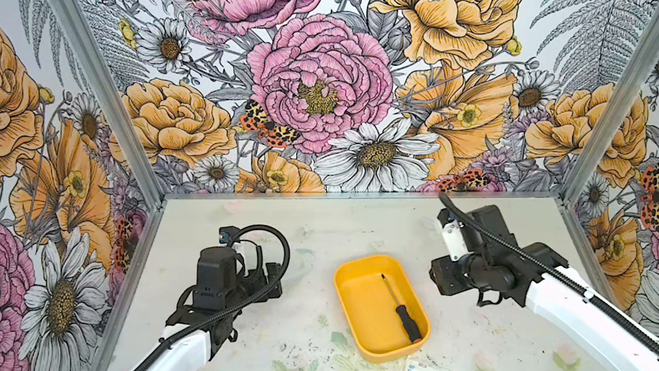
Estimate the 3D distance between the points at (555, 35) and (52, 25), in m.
1.02
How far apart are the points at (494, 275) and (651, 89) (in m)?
0.69
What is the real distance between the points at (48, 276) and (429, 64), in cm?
89.9
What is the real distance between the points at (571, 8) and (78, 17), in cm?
100.1
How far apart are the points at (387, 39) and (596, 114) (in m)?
0.57
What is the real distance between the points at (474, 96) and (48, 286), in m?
0.99
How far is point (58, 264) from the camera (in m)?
0.86
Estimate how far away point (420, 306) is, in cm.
94.1
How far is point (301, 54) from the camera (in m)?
0.96
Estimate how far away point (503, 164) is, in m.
1.21
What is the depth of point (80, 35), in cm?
89.1
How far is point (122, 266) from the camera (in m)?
1.11
